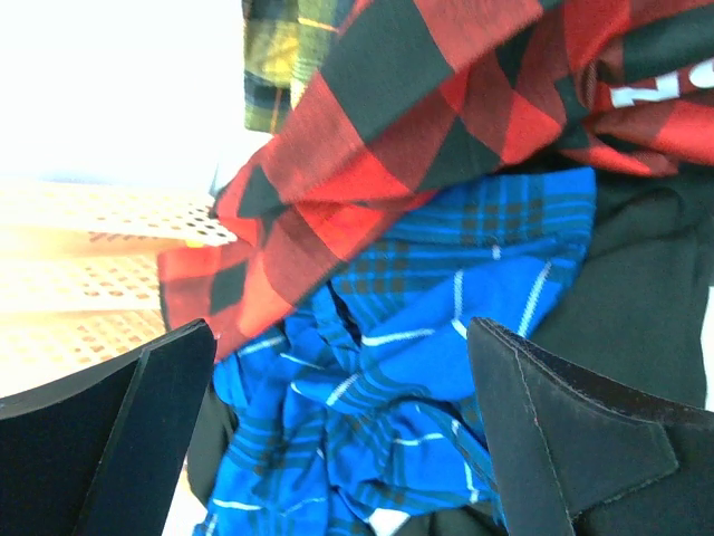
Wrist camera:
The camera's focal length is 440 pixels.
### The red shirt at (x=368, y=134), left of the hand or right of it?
right

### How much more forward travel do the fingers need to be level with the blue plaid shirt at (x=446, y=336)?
1.9 cm

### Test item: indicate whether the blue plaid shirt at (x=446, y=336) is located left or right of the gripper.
right

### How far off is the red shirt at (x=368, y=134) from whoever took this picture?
16.0 cm

